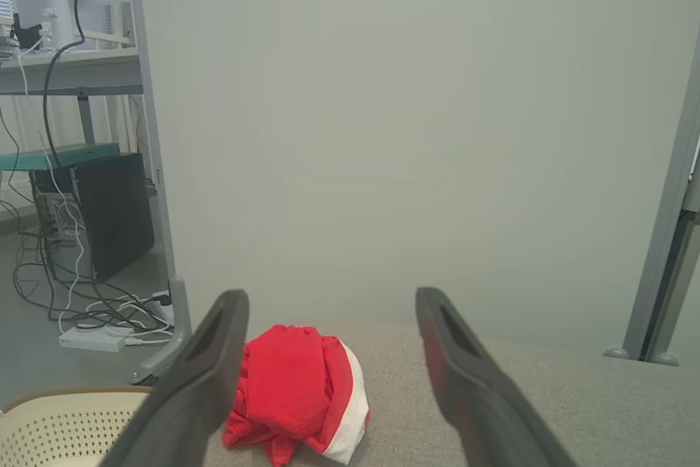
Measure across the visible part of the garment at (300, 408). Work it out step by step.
Physical size ≈ 10.7 cm
Edge pixels: (286, 464), (319, 333)
Apparent size = √((319 − 286)² + (464 − 333)²) = 135 px
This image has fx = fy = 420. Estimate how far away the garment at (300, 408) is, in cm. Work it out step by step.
Depth = focal length × physical size / apparent size = 420 × 10.7 / 135 = 33.3 cm
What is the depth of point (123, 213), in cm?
171.5
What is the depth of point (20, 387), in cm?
102.8
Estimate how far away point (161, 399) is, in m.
0.07
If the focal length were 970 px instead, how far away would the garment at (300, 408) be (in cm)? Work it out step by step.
Depth = focal length × physical size / apparent size = 970 × 10.7 / 135 = 76.9 cm
